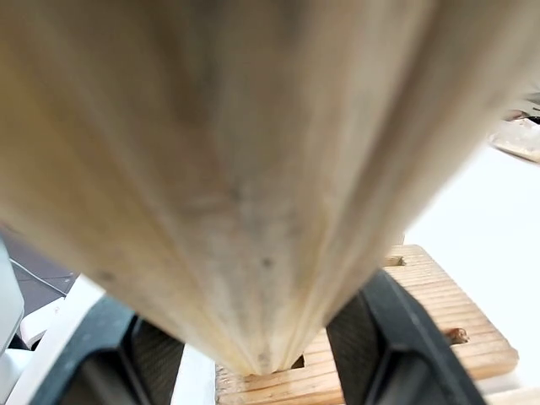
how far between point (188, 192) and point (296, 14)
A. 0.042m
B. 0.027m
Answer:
B
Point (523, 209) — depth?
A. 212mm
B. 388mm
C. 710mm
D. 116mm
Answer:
B
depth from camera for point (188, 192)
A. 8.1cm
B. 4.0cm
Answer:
B
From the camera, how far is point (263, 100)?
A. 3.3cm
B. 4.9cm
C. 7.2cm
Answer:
A
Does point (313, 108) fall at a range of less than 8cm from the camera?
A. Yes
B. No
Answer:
A
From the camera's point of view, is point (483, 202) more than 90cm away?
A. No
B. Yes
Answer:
A
